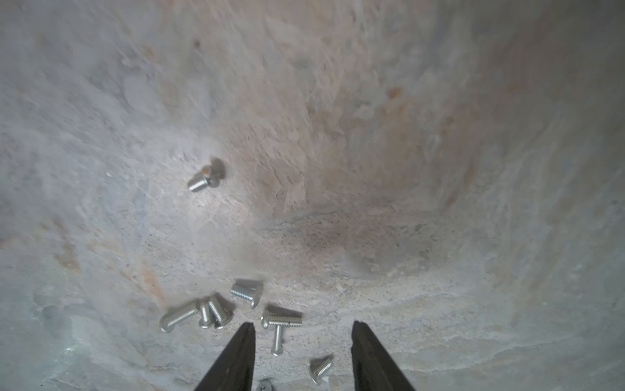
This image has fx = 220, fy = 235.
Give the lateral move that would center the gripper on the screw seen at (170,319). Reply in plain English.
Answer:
Best guess: 0.076 m left.
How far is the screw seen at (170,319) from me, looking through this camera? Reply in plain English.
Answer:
About 0.125 m from the camera.
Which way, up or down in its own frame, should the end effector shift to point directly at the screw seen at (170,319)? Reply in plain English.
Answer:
Go down.
